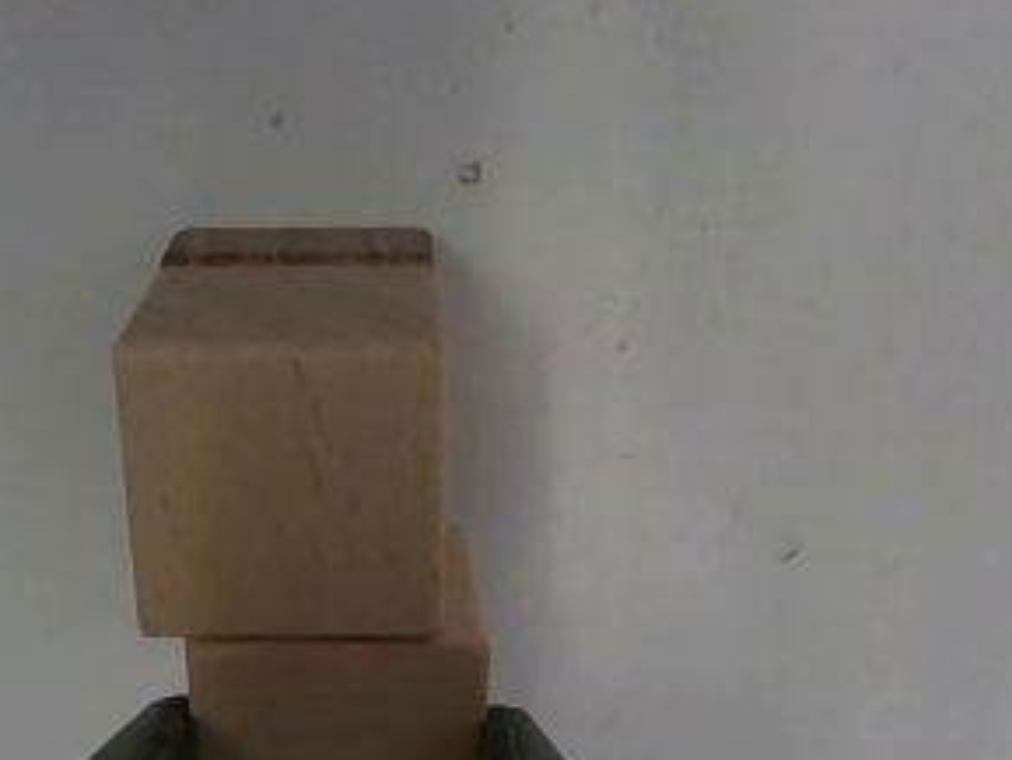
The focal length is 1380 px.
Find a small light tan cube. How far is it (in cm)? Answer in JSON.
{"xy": [334, 744], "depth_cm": 14.1}
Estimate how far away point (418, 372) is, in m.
0.121
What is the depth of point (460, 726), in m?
0.140
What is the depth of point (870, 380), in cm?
16.8
